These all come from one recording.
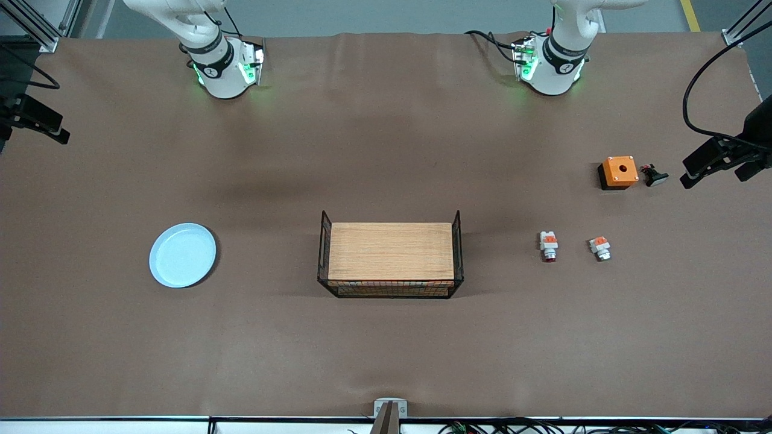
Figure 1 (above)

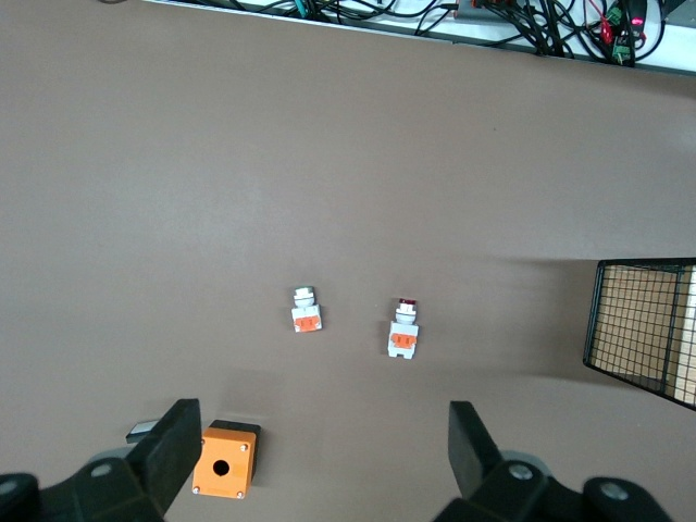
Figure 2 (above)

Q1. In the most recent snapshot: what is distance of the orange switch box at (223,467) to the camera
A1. 57 centimeters

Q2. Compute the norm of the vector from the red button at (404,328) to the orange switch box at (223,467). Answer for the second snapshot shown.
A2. 31 centimeters

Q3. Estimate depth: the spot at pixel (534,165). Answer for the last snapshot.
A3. 61 centimeters

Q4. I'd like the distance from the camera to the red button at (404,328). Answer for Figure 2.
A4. 58 centimeters

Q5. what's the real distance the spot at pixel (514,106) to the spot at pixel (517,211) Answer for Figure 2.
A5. 15 centimeters

